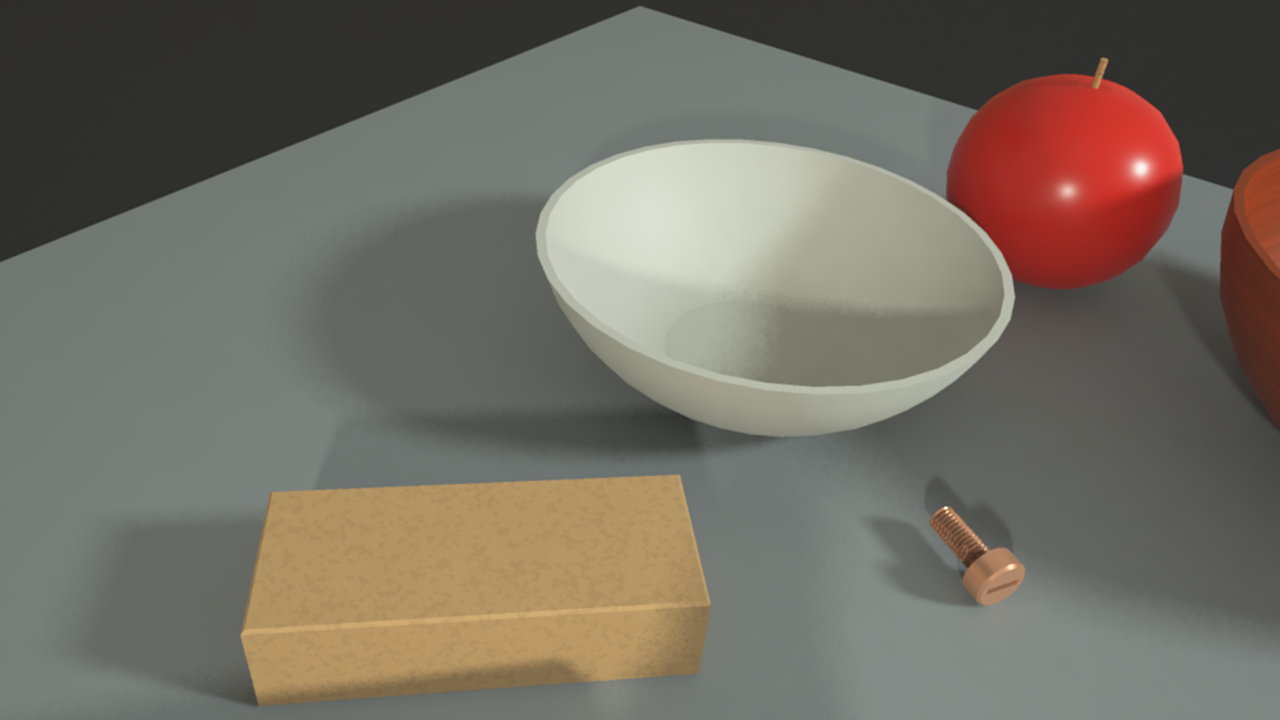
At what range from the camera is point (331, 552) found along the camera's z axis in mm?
232

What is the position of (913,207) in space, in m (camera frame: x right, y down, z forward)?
(0.096, -0.054, 0.357)

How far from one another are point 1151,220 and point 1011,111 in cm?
6.2

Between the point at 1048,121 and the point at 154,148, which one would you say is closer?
the point at 1048,121

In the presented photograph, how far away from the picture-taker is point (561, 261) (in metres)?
0.32

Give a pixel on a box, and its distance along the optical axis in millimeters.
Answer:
[473,588], 226 millimeters

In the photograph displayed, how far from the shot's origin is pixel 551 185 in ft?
1.43

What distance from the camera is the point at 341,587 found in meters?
0.22

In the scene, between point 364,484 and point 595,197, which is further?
point 595,197

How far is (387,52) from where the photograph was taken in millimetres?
2614

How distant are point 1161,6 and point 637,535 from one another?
3.87 metres

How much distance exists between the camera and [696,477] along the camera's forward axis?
0.981ft

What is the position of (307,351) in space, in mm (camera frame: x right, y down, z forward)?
(-109, -3, 332)

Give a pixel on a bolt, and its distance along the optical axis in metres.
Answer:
(983, 564), 0.262 metres

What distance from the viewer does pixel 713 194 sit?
1.238 feet

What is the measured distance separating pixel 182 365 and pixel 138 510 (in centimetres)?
6.3

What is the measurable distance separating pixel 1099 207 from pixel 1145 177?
0.02 meters

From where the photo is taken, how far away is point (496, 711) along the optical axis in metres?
0.23

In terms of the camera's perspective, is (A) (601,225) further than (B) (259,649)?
Yes
